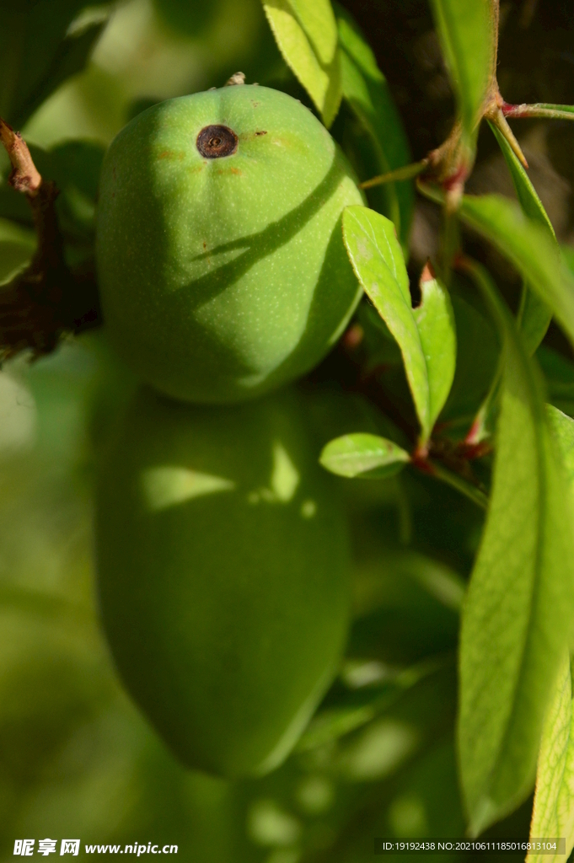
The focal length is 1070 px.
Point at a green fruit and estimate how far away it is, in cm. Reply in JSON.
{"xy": [221, 576], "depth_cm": 22.8}
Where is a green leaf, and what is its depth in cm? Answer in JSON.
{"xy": [398, 312], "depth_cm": 18.0}
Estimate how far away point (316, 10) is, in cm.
19.4
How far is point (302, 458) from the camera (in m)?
0.238
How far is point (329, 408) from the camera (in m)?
0.282
